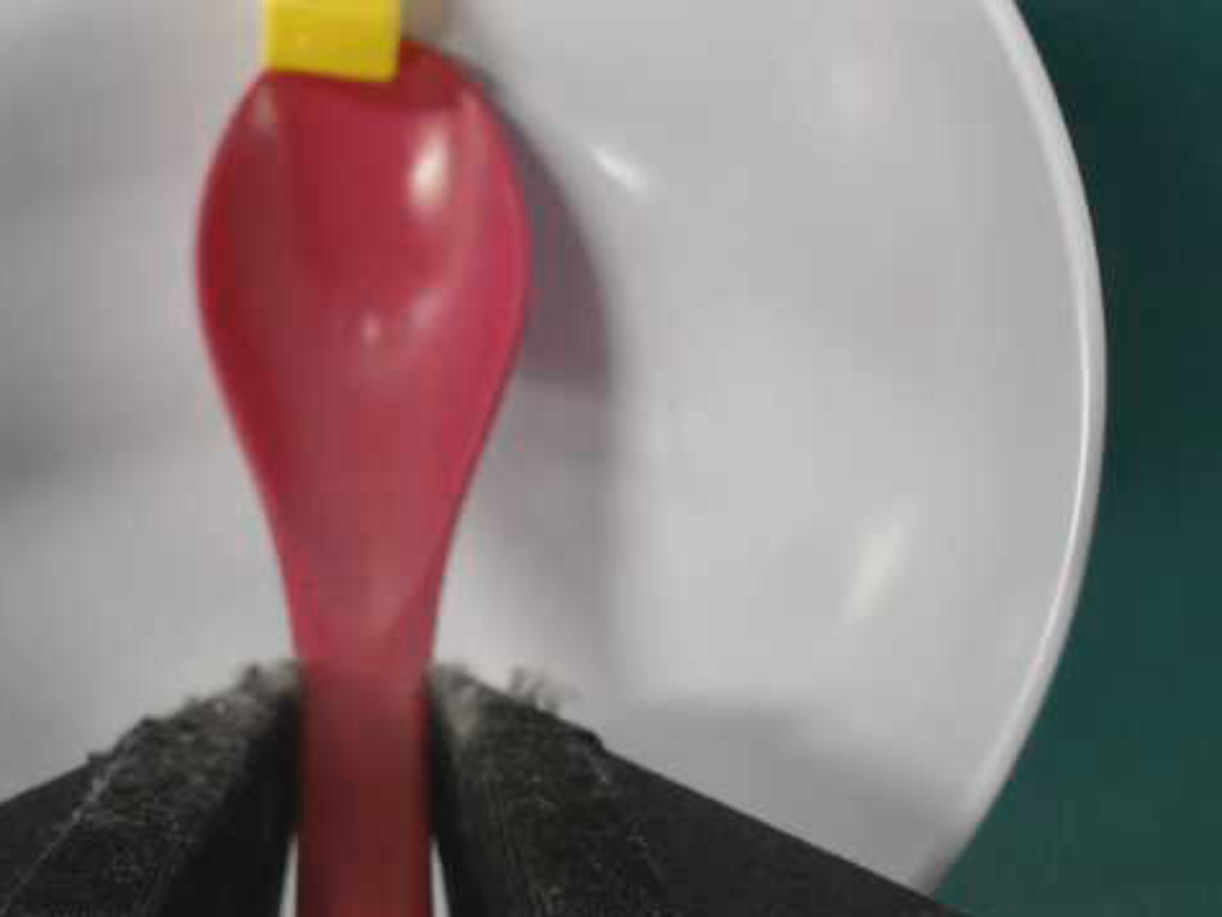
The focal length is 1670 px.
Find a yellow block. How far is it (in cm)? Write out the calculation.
Position in the image: (301, 50)
Edges: (265, 39), (399, 39)
Size in pixels = 399 - 265 = 134 px
True size: about 1.4 cm
Depth = focal length * true size / size in pixels = 1670 * 1.4 / 134 = 17.4 cm
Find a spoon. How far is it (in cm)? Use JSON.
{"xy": [363, 250], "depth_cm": 17.8}
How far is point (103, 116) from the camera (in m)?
0.199
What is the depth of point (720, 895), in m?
0.094
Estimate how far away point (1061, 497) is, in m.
0.146
